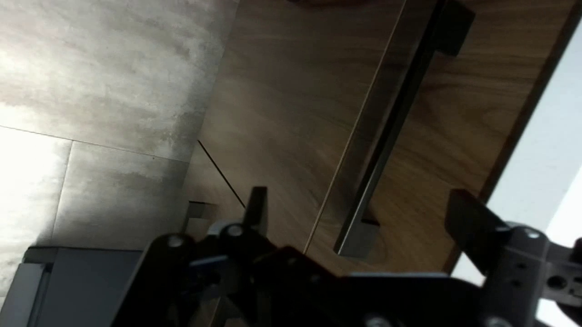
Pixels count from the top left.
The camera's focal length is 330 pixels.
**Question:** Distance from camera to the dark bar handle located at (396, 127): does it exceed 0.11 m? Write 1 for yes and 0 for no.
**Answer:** 1

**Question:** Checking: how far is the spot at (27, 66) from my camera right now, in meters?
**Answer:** 0.751 m

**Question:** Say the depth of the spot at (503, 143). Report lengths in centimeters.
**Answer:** 22.1 cm

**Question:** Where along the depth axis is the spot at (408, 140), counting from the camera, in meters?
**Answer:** 0.289 m

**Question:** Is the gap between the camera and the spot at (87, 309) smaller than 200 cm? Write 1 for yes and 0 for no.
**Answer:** 1

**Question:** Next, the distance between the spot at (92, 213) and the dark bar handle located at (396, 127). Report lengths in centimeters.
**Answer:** 93.7 cm

